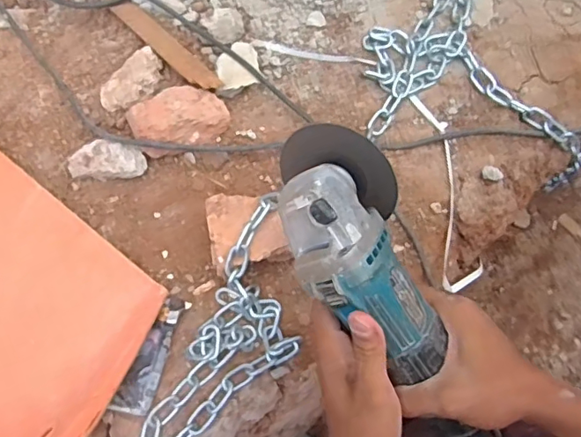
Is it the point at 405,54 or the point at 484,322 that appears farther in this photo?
the point at 405,54

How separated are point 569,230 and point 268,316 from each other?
106.4 centimetres

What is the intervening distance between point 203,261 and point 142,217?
0.092 metres

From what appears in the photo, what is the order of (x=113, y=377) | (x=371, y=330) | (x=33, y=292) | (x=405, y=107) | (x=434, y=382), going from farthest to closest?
(x=405, y=107), (x=33, y=292), (x=113, y=377), (x=434, y=382), (x=371, y=330)

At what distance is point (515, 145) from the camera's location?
2.238 ft

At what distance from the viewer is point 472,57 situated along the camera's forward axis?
68.6cm

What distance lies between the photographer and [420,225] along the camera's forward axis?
25.52 inches

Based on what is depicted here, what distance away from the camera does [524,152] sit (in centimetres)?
68.2

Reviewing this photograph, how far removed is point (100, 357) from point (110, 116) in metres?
0.277

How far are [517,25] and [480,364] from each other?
498 mm

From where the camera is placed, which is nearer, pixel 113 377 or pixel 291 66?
pixel 113 377

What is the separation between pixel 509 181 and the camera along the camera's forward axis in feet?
2.195

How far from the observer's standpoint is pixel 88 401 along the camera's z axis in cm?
53.8

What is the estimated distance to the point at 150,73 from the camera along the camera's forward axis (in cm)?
64.8

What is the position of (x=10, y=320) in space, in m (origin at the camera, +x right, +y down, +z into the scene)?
(-0.312, 0.113, 0.606)

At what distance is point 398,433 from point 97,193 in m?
0.446

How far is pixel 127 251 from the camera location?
636mm

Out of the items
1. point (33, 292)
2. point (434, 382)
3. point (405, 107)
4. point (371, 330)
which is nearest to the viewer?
point (371, 330)

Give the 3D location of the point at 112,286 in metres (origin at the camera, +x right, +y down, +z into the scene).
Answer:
(-0.198, 0.076, 0.604)

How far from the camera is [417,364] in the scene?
41.1 cm

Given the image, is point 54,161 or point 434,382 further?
point 54,161

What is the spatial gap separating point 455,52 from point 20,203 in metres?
0.556

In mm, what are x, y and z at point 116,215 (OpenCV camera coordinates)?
(-206, -4, 647)
